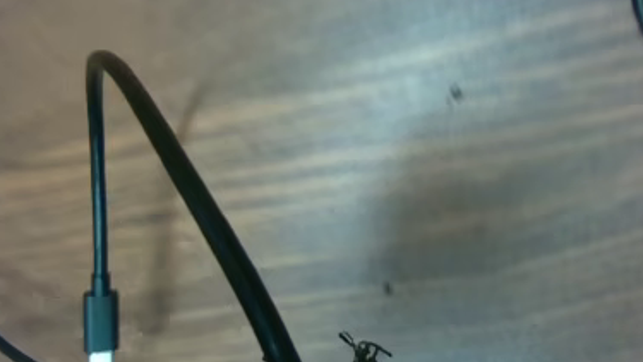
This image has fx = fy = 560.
- Point [139, 167] vs point [566, 167]: is the first one farther from the camera?
1) No
2) Yes
- 2
- What is the distance between point [546, 307] and point [566, 167], measured point to point?
1) 6 centimeters
2) 3 centimeters
- 1
- How far does point [546, 307] lie from the point of view of this shot?
1) 21 centimeters
2) 40 centimeters
- 1
- Give me the range from the camera to point [357, 98].
1) 12 centimeters
2) 22 centimeters
- 2
- How much is the distance from point [357, 98] to point [220, 198]?
1) 5 centimeters
2) 7 centimeters
3) 11 centimeters
4) 3 centimeters
- 2
- Estimate depth: point [518, 239].
1) 21 centimeters
2) 38 centimeters
3) 66 centimeters
4) 116 centimeters
- 1
